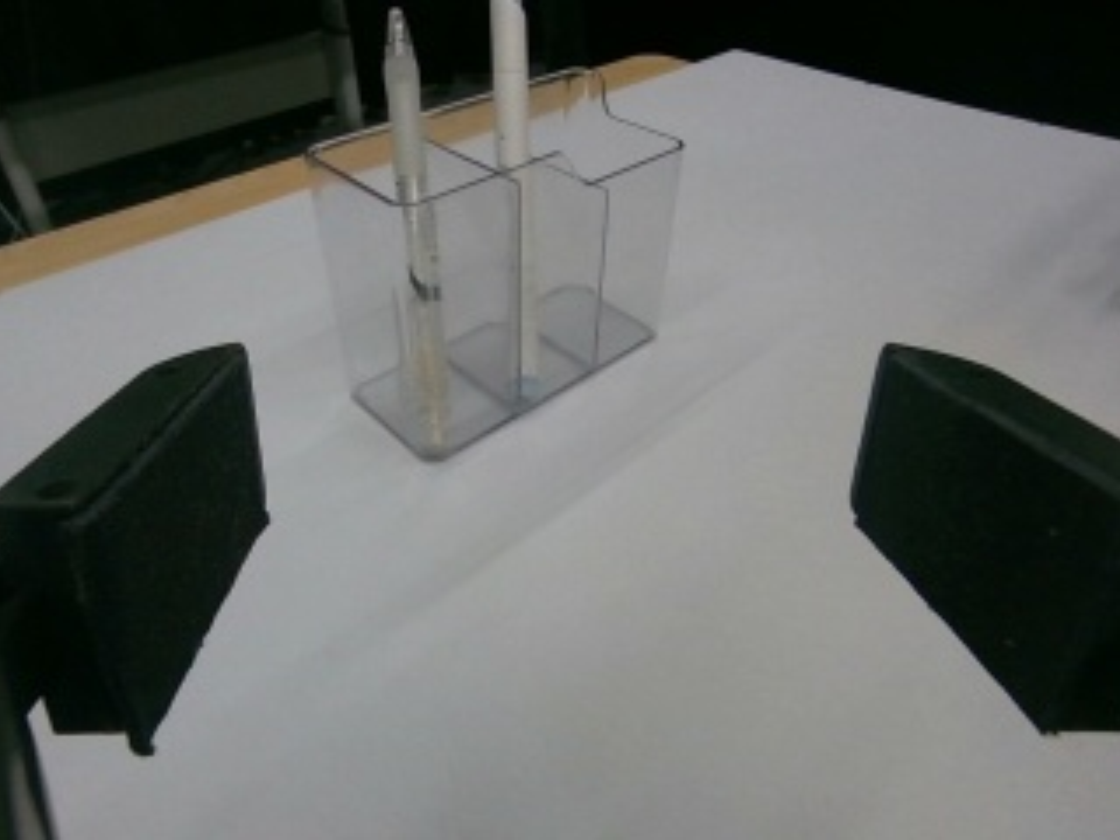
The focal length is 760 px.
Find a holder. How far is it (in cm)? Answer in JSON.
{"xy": [470, 348], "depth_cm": 26.0}
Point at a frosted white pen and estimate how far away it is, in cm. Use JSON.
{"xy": [516, 131], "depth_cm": 28.0}
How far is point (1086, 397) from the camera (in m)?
0.301
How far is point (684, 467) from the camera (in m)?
0.276
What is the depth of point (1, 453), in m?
0.291
